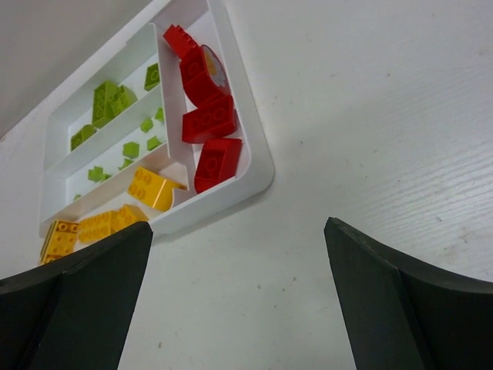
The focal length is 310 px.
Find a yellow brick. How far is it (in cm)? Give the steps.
Pixel: (149, 188)
Endpoints: (147, 205), (160, 176)
Size in pixels = √((160 - 147)² + (205 - 176)²) = 32 px
Actual size ≈ 3.1 cm
Distance from the camera = focal length × actual size / size in pixels = 310 × 3.1 / 32 = 30.0 cm
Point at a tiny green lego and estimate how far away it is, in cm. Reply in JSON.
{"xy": [152, 69], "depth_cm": 38.0}
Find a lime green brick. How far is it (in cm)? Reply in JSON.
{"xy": [152, 142], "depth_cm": 35.3}
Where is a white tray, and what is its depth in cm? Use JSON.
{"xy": [55, 202], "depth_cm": 45.2}
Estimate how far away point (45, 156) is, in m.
0.47
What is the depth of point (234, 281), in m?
0.27
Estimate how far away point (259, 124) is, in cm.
29.3
